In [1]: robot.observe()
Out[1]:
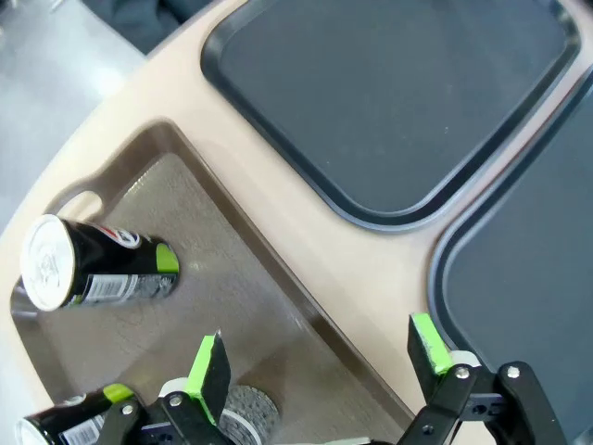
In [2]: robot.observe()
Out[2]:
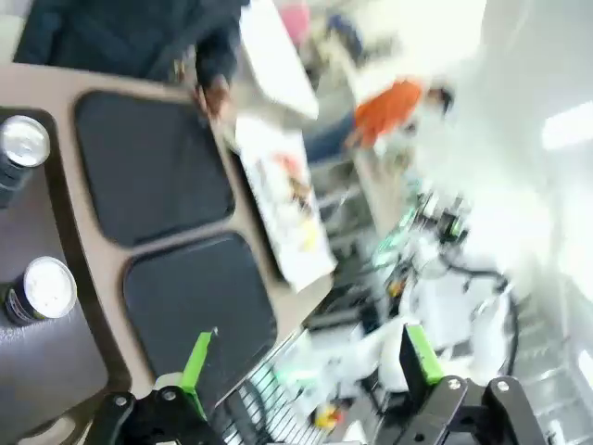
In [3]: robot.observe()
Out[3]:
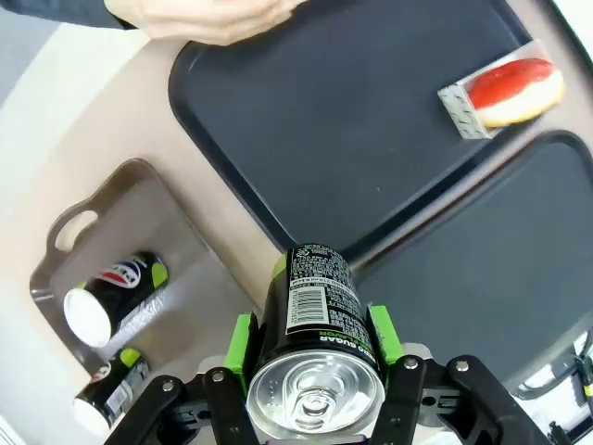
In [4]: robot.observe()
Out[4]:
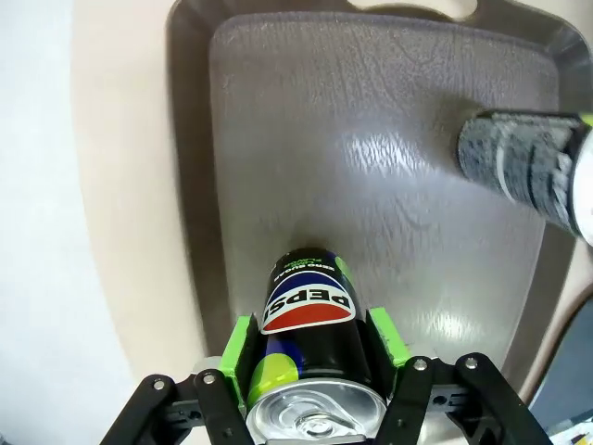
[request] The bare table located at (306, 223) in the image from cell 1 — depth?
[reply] About 24.7 centimeters
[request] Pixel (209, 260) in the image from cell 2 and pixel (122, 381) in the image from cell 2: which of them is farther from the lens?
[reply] Pixel (209, 260) in the image from cell 2
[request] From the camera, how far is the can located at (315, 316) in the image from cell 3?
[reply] About 11.5 centimeters
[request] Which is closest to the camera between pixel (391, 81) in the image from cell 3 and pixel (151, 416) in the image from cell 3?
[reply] Pixel (151, 416) in the image from cell 3
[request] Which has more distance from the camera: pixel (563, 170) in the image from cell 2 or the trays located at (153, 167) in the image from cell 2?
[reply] Pixel (563, 170) in the image from cell 2
